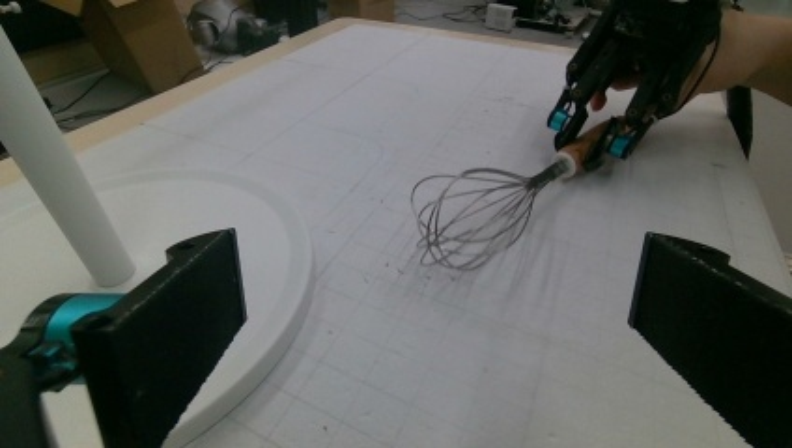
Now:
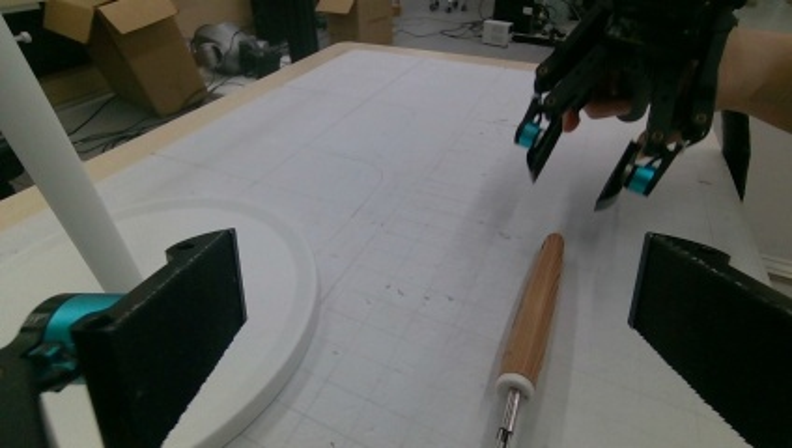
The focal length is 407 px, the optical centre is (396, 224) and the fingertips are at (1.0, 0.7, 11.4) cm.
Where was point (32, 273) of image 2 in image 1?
[9, 244]
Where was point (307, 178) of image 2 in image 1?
[303, 152]
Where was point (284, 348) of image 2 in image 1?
[276, 327]
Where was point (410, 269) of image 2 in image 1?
[410, 247]
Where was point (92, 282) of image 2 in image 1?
[74, 259]
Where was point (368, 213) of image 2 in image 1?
[368, 189]
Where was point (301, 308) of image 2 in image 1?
[295, 286]
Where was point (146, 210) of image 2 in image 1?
[133, 181]
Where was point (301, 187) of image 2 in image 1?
[297, 161]
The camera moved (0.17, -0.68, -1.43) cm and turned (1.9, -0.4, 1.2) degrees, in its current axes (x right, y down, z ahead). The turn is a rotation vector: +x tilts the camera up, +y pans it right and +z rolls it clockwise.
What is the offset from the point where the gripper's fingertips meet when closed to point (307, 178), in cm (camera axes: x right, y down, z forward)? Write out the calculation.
Match in image 1: (303, 152)
Lens distortion: small
Corrected for the turn = (303, 152) rotated by (-1.9, 0.4, -1.2) degrees = (305, 168)
Parallax in y = 168 - 178 = -10 px
Pixels from centre = 168 - 224 = -56 px
Depth = (focal length * move down - pixels from centre * move ahead) / parallax = (407 * (-0.68) - (-56) * (-1.43)) / (-10) = (-276.76 - 80.08) / (-10) = -356.84 / (-10) = 35.7 cm
Right of the camera = (x - centre x) * depth / focal length = (307 - 396) * 35.7 / 407 = -7.8 cm
Down from the camera = (y - centre y) * depth / focal length = (178 - 224) * 35.7 / 407 = -4.0 cm
Offset = (right, down, depth) - fingertips = (-7.8, -4.0, 35.7) - (1.0, 0.7, 11.4) = (-8.8, -4.7, 24.3) cm
Is that point where the fingertips would close? no
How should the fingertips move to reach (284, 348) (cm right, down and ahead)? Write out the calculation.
Match in image 1: (276, 327)
Lens distortion: small
Corrected for the turn = (276, 327) rotated by (-1.9, 0.4, -1.2) degrees = (280, 344)
Parallax in x = 280 - 284 = -4 px, too small to triangulate
Depth by eye ~ 20.2 cm
Right of the camera = (x - centre x) * depth / focal length = (284 - 396) * 20.2 / 407 = -5.6 cm
Down from the camera = (y - centre y) * depth / focal length = (348 - 224) * 20.2 / 407 = 6.2 cm
Offset = (right, down, depth) - fingertips = (-5.6, 6.2, 20.2) - (1.0, 0.7, 11.4) = (-6.6, 5.5, 8.8) cm
Is that point where the fingertips would close? no
